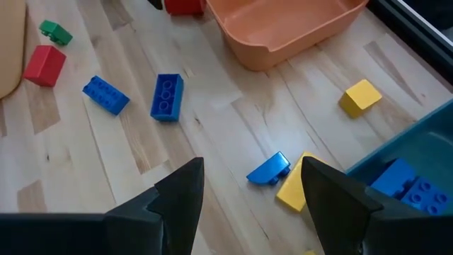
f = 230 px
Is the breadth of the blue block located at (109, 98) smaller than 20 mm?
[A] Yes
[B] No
[B]
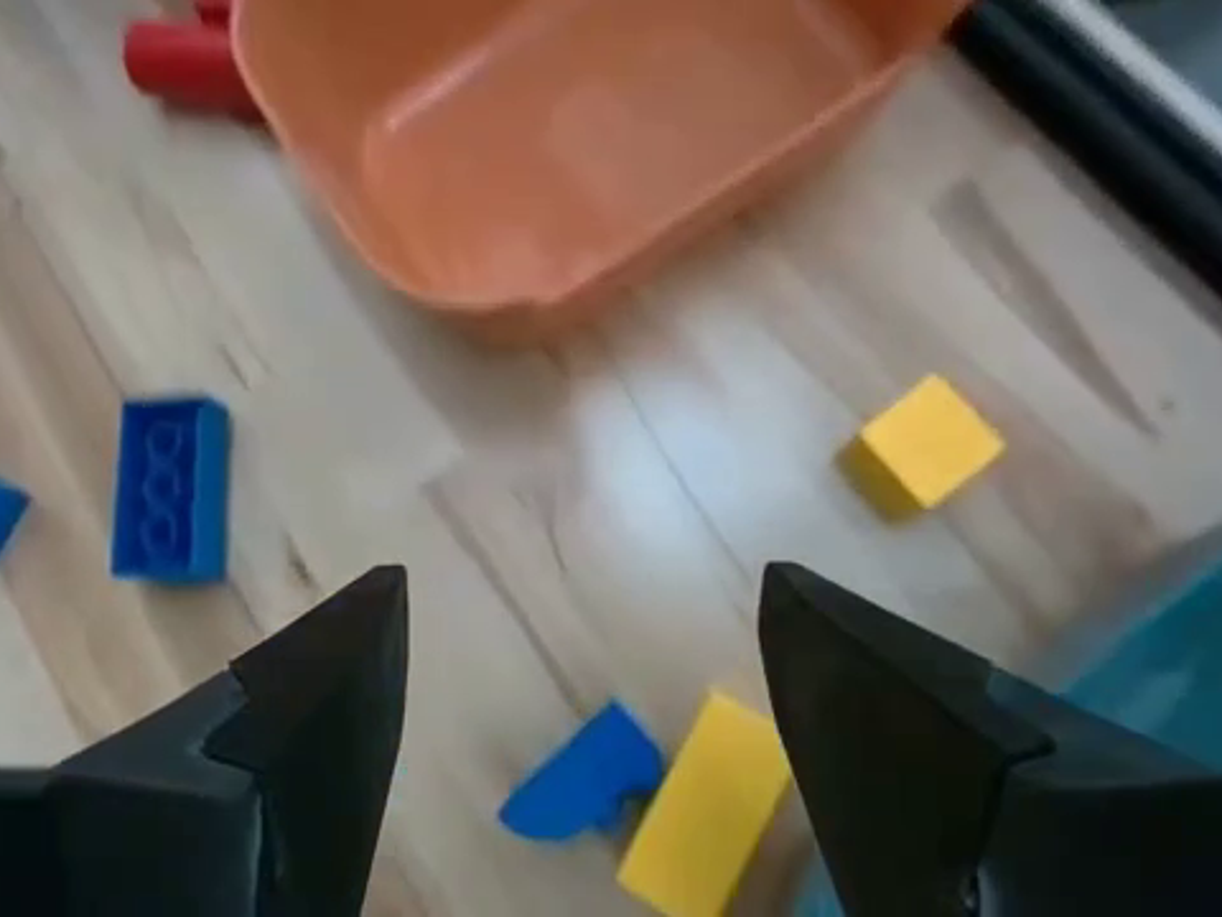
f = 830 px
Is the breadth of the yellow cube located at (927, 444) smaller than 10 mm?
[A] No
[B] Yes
[A]
